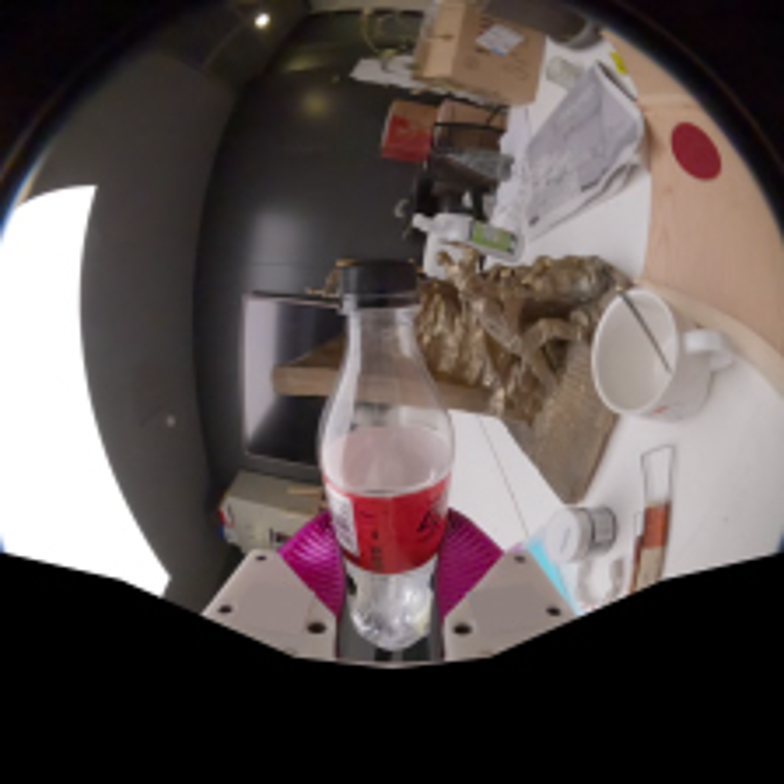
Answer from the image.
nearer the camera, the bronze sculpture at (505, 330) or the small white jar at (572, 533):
The small white jar
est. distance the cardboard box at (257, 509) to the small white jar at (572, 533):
2.927 meters
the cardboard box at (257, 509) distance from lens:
2.548 meters
